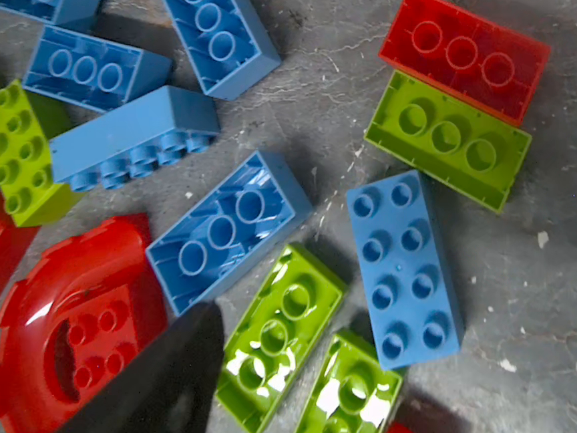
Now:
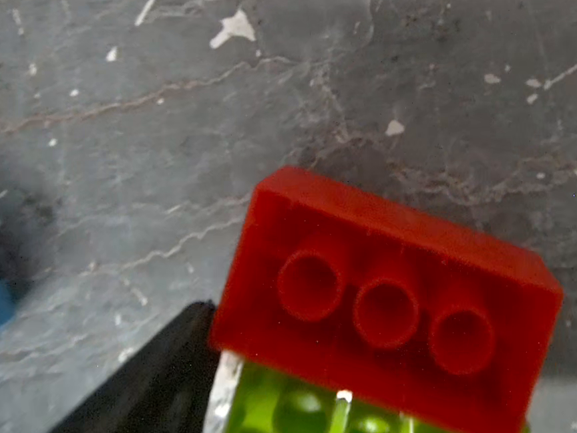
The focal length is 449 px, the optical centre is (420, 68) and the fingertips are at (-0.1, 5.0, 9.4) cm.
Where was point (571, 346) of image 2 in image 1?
[567, 123]
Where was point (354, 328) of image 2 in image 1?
[445, 59]
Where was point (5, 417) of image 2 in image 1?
[262, 120]
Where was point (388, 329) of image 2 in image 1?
[462, 61]
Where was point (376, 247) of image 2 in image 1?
[460, 21]
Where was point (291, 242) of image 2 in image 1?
[420, 16]
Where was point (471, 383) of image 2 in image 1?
[501, 97]
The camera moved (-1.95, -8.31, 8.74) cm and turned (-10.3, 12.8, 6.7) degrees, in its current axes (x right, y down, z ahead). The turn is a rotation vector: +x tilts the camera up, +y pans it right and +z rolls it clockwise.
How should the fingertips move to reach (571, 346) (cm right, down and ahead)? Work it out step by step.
Same point in image 1: (567, 123)
Lens distortion: small
With the camera's turn undone = (567, 123) rotated by (10.3, -12.8, -6.7) degrees = (462, 30)
Shift in y = 30 - 346 = -316 px
Pixels from centre = 30 - 68 = -38 px
Depth = (focal length * move down - pixels from centre * move ahead) / shift = (449 * (-8.31) - (-38) * 8.74) / (-316) = (-3731.19 - (-332.12)) / (-316) = -3399.07 / (-316) = 10.8 cm
Right of the camera ≈ 3.7 cm
Down from the camera ≈ 6.3 cm
Offset = (right, down, depth) - fingertips = (3.7, 6.3, 10.8) - (-0.1, 5.0, 9.4) = (3.8, 1.3, 1.4) cm
If I closed now, would that point be between the fingertips? maybe
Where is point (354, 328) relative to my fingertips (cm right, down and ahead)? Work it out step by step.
Same point in image 1: (445, 59)
Lens distortion: small
With the camera's turn undone = (445, 59) rotated by (10.3, -12.8, -6.7) degrees = (337, -21)
Shift in y = -21 - 328 = -349 px
Pixels from centre = -21 - 68 = -89 px
Depth = (focal length * move down - pixels from centre * move ahead) / shift = (449 * (-8.31) - (-89) * 8.74) / (-349) = (-3731.19 - (-777.86)) / (-349) = -2953.33 / (-349) = 8.5 cm
Right of the camera ≈ -1.2 cm
Down from the camera ≈ 4.6 cm
Offset = (right, down, depth) - fingertips = (-1.2, 4.6, 8.5) - (-0.1, 5.0, 9.4) = (-1.1, -0.4, -0.9) cm
If I closed now, would that point be between the fingertips? yes
